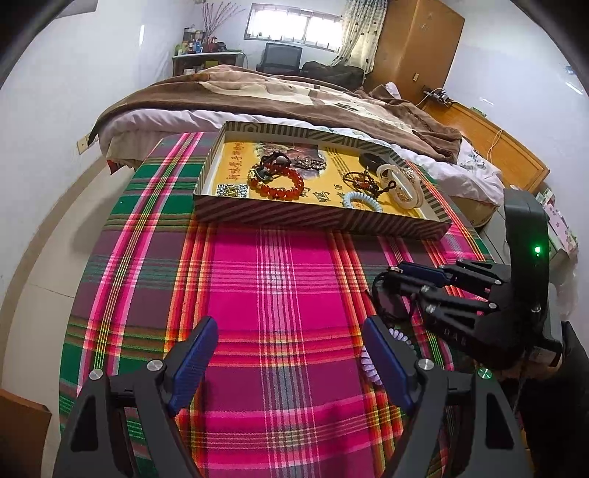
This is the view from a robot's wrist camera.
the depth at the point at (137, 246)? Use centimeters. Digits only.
18.2

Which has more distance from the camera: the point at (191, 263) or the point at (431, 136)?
point at (431, 136)

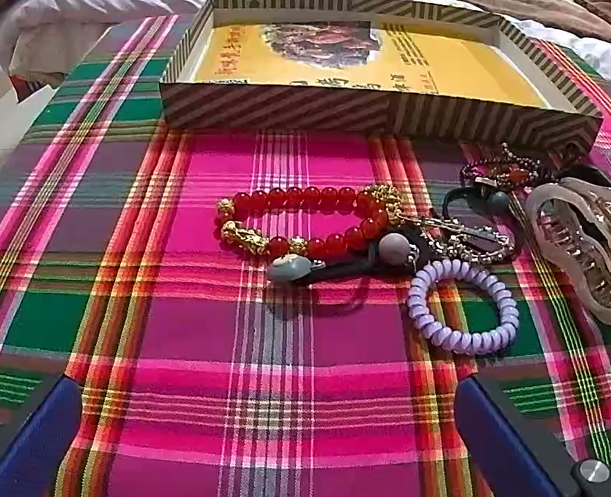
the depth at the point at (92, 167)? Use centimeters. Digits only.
25.5

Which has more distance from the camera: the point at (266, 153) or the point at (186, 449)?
point at (266, 153)

